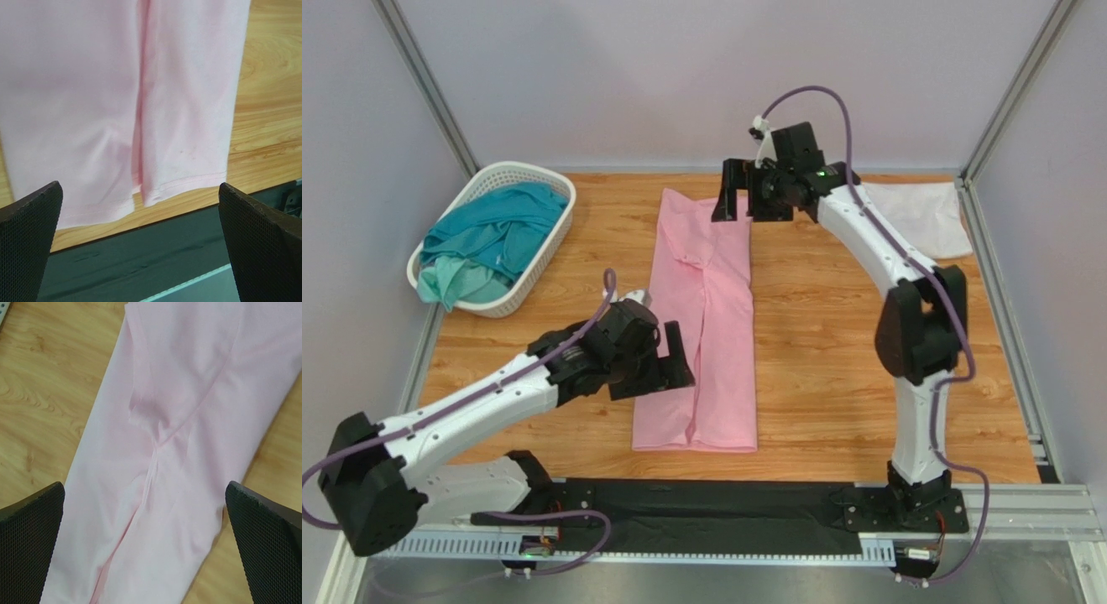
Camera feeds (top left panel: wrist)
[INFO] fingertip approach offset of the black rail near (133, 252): 3.4 cm.
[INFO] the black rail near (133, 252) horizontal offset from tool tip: Left by 0.8 cm.
